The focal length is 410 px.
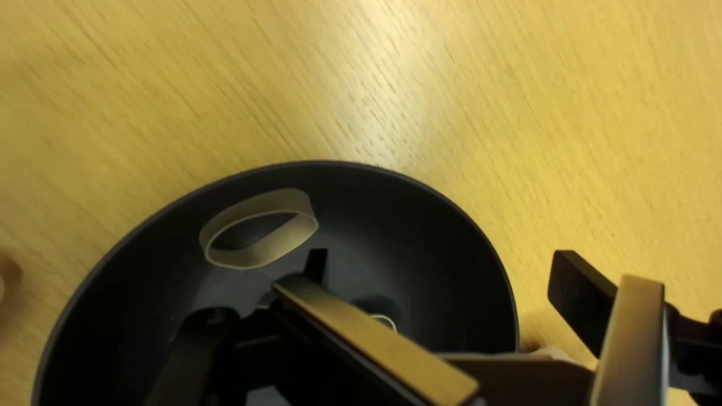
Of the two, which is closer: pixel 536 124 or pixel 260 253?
pixel 260 253

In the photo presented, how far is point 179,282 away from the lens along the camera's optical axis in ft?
0.590

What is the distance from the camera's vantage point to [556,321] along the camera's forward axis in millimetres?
267

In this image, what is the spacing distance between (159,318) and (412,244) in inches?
4.70

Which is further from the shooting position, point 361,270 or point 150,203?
point 361,270

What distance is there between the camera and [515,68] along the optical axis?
0.717 ft

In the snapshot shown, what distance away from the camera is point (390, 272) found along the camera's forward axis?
214 mm

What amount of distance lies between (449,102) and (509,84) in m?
0.036

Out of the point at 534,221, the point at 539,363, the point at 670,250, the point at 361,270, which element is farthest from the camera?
the point at 670,250

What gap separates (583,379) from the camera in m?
0.088

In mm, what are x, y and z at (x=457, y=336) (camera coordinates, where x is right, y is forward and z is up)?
(49, 212, -67)

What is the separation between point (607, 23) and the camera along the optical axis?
229 millimetres

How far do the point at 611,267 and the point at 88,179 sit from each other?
0.298 m

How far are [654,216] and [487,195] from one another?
0.130 m

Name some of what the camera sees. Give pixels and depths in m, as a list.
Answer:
- blurred brown strip (519, 378): 0.088 m
- black bowl (428, 248): 0.206 m

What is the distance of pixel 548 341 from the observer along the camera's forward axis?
269 millimetres

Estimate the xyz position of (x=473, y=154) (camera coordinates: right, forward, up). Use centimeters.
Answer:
(6.0, 22.2, 2.7)

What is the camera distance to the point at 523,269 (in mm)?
250
